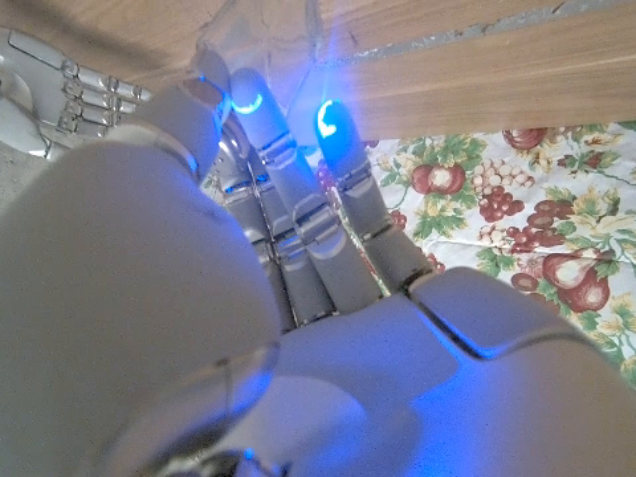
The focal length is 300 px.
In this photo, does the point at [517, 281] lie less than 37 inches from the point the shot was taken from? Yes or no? yes
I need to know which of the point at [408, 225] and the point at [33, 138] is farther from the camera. the point at [408, 225]
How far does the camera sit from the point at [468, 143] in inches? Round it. around 22 inches
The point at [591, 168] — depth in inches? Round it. around 18 inches
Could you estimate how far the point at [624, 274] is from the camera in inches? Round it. around 17 inches
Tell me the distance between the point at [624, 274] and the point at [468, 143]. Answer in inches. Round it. around 12 inches
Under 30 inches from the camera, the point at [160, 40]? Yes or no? yes
